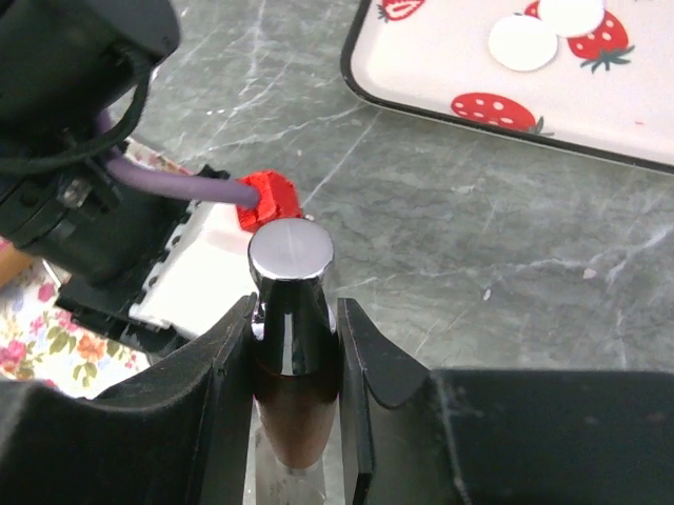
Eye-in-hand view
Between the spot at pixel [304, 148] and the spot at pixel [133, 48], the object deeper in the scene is the spot at pixel [304, 148].
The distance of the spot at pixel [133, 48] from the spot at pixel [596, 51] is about 38 cm.
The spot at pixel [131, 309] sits 19 cm from the camera.
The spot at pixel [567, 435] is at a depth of 3 cm.
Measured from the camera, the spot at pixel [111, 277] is 20 cm away.
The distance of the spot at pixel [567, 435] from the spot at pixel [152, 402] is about 5 cm.
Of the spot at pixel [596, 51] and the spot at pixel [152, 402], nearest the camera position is the spot at pixel [152, 402].
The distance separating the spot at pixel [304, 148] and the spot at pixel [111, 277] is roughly 22 cm.
